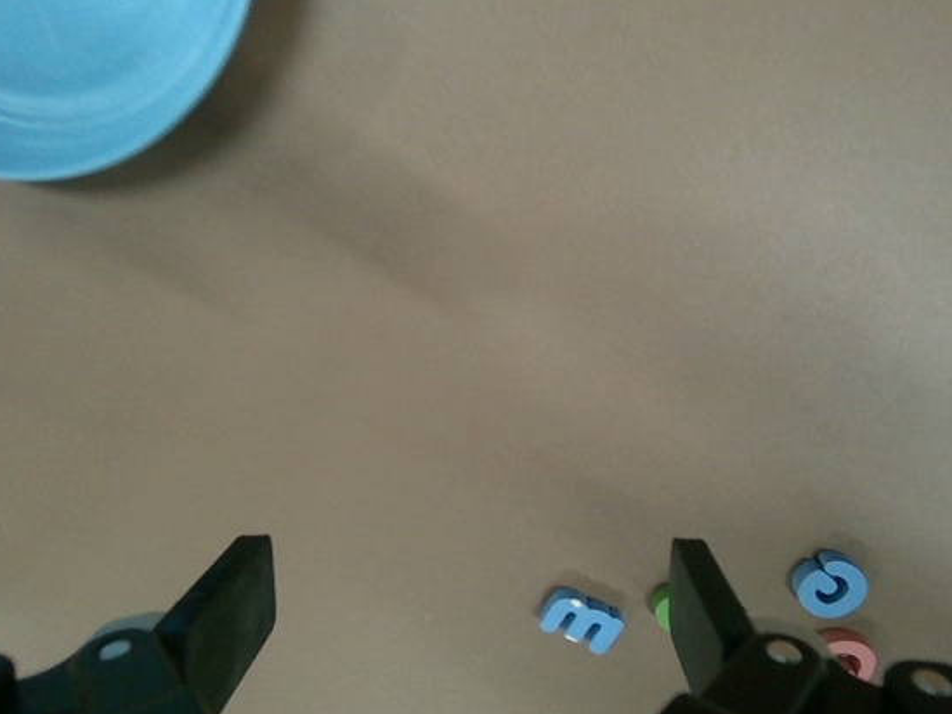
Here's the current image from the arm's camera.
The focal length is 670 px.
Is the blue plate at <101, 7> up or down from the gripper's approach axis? up
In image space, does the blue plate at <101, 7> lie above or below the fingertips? above
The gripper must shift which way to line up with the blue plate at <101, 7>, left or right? left
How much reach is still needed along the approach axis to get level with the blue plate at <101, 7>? about 9.3 cm
